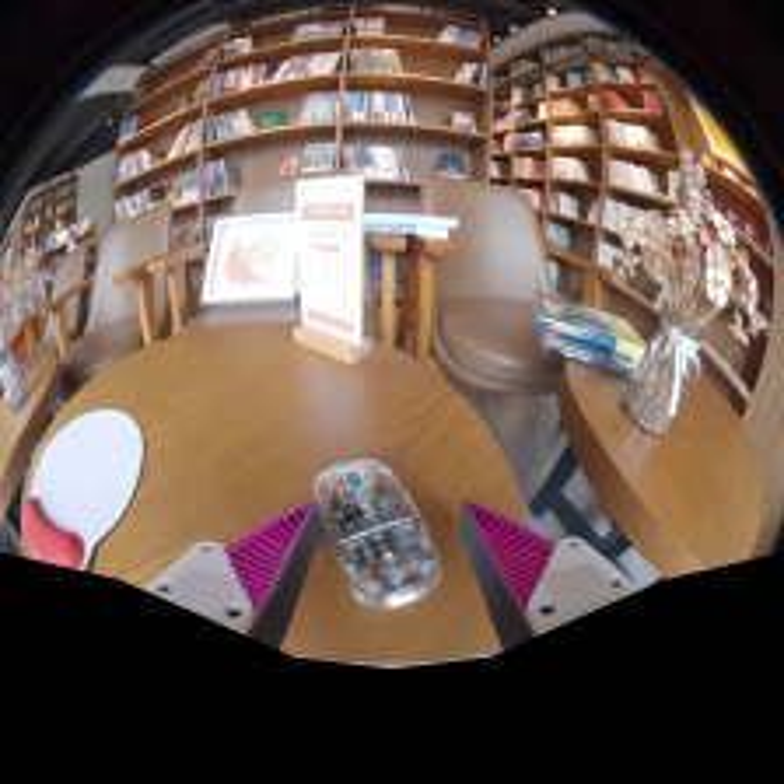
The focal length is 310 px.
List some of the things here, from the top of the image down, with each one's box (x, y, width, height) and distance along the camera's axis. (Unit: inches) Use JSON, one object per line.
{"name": "book", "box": [301, 144, 35, 31], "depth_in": 52.1}
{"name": "book", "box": [276, 154, 25, 21], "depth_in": 59.1}
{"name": "book", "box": [438, 154, 28, 24], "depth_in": 59.5}
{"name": "brown leather chair", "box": [424, 175, 136, 221], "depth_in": 37.6}
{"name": "white menu sign", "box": [294, 175, 70, 171], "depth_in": 11.6}
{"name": "brown leather chair", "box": [186, 175, 192, 161], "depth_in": 31.3}
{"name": "framed picture", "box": [203, 214, 95, 90], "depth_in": 31.5}
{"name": "book", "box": [546, 220, 24, 32], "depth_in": 91.9}
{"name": "book", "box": [536, 290, 112, 74], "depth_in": 17.5}

